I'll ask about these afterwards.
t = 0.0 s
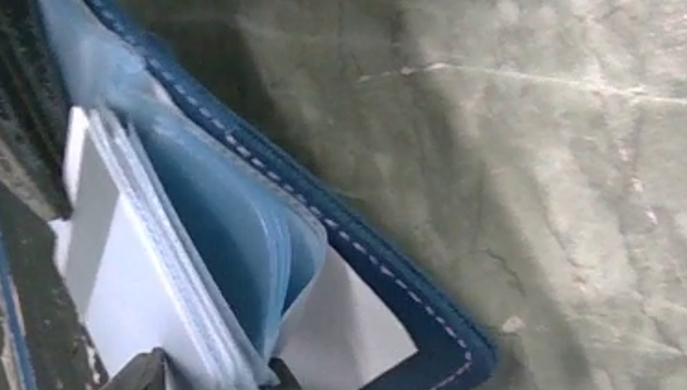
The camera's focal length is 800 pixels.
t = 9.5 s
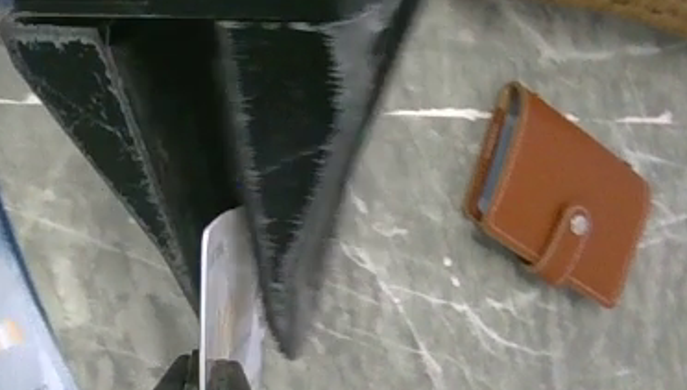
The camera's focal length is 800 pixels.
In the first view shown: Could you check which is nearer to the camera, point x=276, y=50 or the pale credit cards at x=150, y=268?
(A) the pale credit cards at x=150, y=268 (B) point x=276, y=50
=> A
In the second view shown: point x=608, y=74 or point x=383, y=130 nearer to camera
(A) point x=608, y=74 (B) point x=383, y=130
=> B
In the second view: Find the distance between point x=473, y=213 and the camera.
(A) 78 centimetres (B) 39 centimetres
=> B
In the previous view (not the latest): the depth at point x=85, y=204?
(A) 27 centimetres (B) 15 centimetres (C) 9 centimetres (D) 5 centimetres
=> B
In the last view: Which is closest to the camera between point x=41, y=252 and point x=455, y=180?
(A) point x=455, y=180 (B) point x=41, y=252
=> B
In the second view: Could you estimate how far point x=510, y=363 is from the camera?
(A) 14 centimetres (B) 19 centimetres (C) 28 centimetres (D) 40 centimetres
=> D
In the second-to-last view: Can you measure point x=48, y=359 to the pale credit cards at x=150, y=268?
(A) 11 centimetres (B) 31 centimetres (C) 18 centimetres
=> C
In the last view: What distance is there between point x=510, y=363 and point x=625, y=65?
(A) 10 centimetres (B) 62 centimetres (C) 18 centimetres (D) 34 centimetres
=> C
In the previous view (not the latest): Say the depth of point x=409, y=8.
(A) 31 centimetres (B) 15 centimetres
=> B
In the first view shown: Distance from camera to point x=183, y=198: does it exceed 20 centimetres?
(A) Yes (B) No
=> B
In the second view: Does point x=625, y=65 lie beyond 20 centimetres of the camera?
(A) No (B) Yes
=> B
